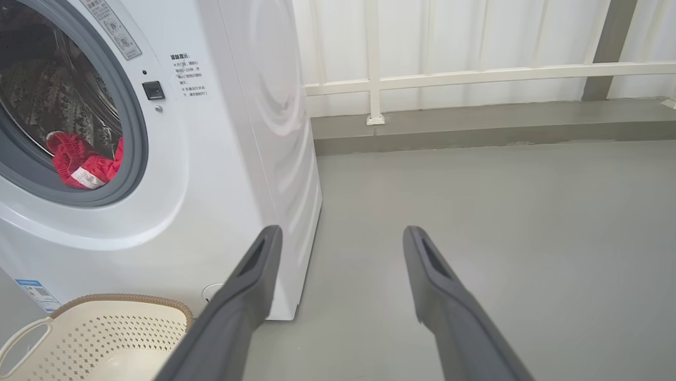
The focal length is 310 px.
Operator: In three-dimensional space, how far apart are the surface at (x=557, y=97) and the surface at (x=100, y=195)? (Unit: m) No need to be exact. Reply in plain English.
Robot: ~1.66m
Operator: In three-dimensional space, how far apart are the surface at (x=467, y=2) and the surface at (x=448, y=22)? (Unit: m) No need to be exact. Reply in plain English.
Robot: ~0.09m
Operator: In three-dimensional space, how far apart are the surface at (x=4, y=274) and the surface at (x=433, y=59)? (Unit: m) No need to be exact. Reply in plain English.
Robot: ~1.62m
